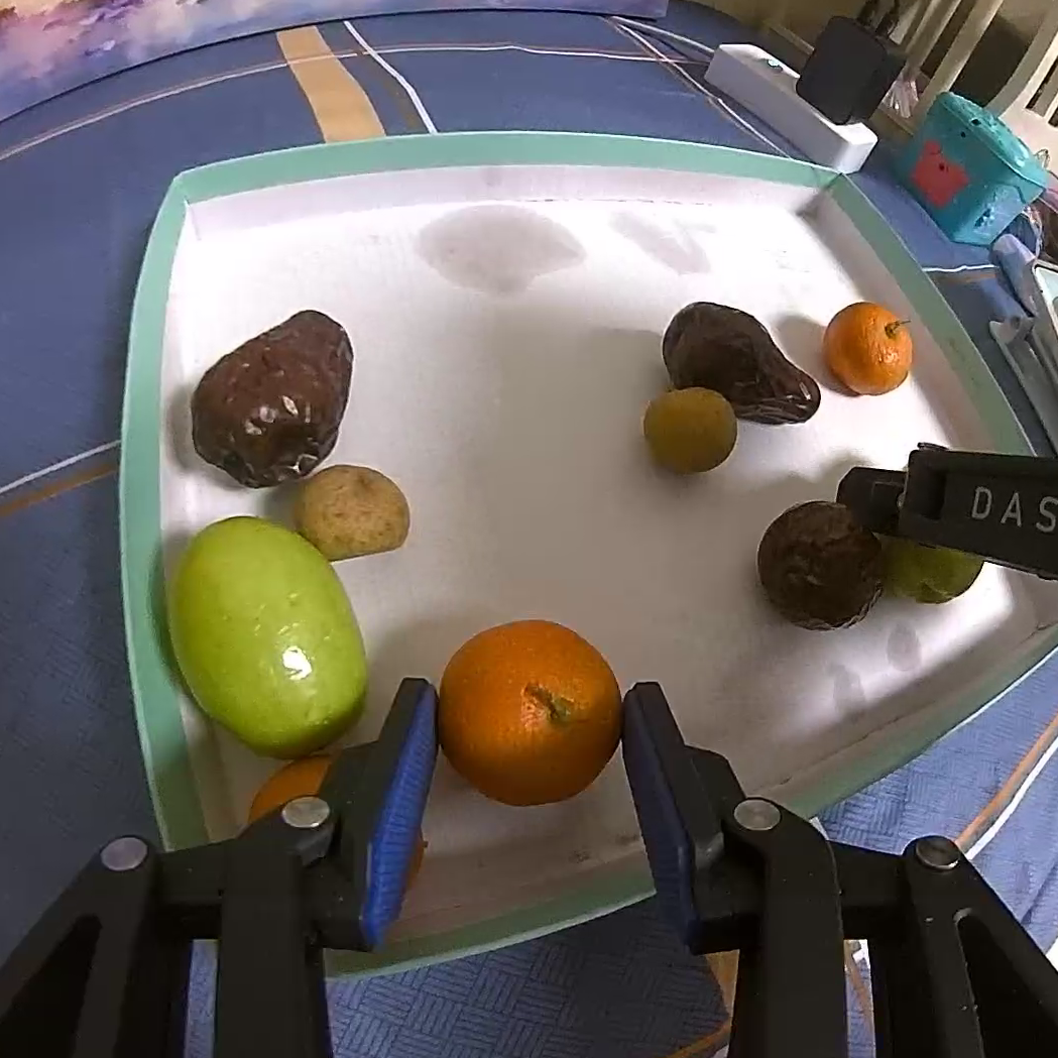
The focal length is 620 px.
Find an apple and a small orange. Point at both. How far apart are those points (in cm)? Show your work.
Apple: at (262, 621), depth ≈ 10.5 cm
Small orange: at (532, 707), depth ≈ 11.1 cm
Gap across the image ≈ 5.2 cm
Depth gap = 11.1 − 10.5 = 0.6 cm
Total distance = √(gap across the image² + depth gap²) = √(5.2² + 0.6²) = 5.2 cm
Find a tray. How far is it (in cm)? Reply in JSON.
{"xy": [503, 279], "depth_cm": 19.7}
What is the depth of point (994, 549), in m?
0.086
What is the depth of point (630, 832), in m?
0.135
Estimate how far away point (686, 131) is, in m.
0.270
